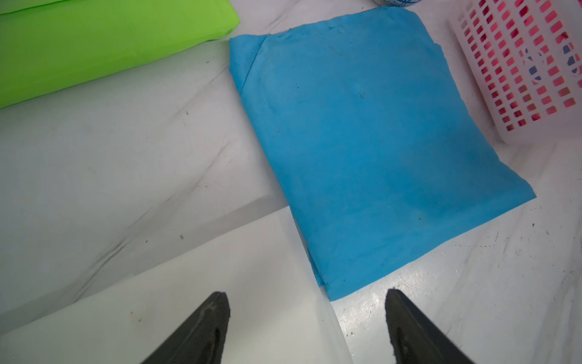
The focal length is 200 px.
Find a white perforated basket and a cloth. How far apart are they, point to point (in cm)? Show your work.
White perforated basket: pixel (520, 39), depth ≈ 20.4 cm
Cloth: pixel (393, 176), depth ≈ 18.8 cm
Offset across the image ≈ 18.8 cm
Depth offset = 20.4 - 18.8 = 1.6 cm
Distance = sqrt(offset across the image^2 + depth offset^2) = sqrt(18.8^2 + 1.6^2) = 18.9 cm
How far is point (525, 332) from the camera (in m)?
0.218
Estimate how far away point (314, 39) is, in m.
0.207
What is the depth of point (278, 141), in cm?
17.6
